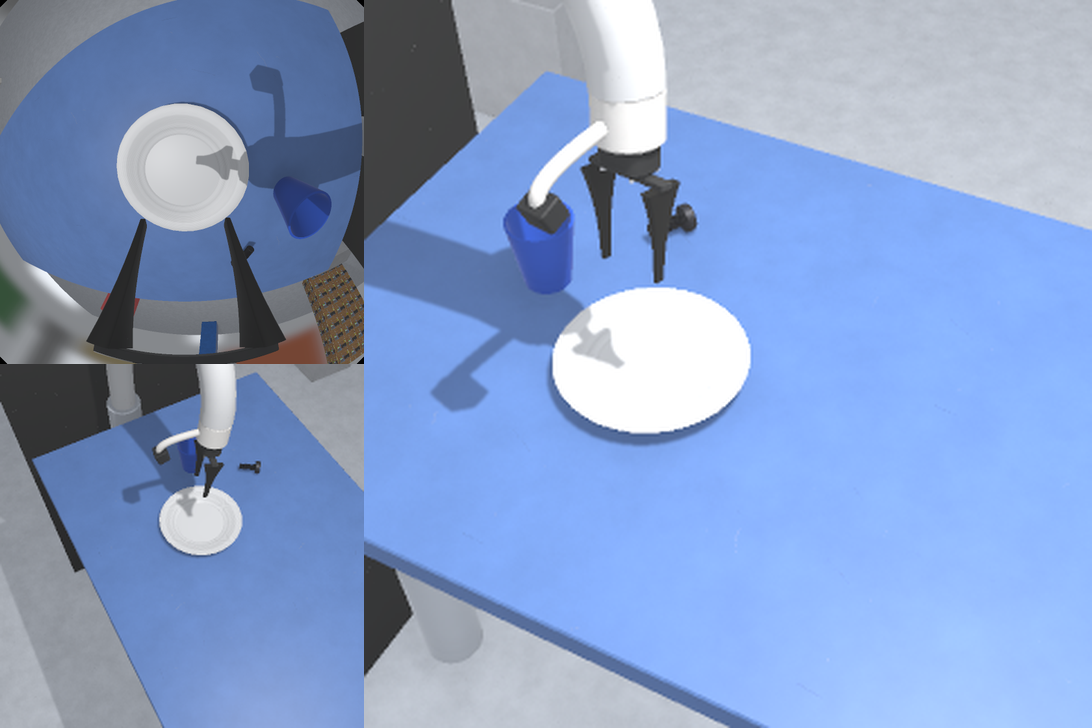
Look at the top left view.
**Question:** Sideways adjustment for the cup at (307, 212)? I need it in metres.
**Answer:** right by 0.181 m

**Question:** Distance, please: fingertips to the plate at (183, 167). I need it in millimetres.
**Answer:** 114 mm

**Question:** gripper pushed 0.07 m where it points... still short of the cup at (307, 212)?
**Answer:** no

